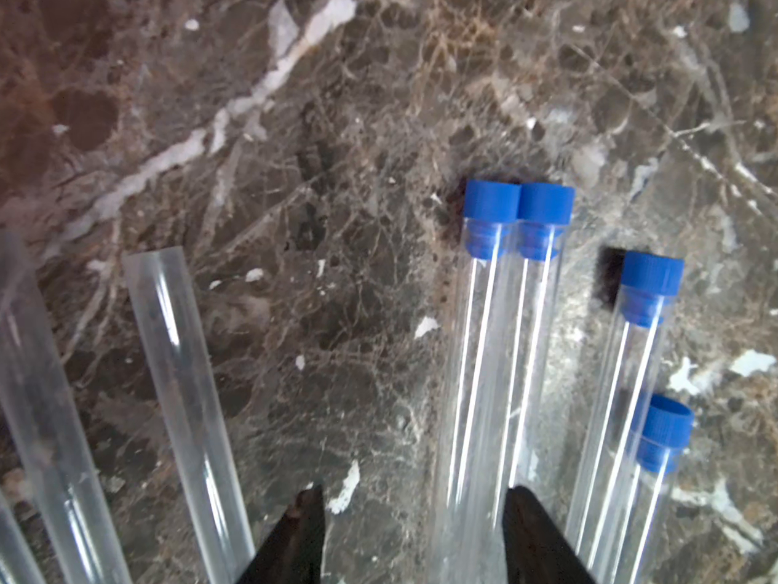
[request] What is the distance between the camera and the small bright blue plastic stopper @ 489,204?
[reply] 11.3 cm
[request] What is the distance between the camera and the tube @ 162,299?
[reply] 12.5 cm
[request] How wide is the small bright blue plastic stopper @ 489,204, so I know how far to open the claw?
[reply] 1.3 cm
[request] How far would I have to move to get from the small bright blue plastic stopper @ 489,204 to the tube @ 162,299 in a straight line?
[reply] 10.0 cm
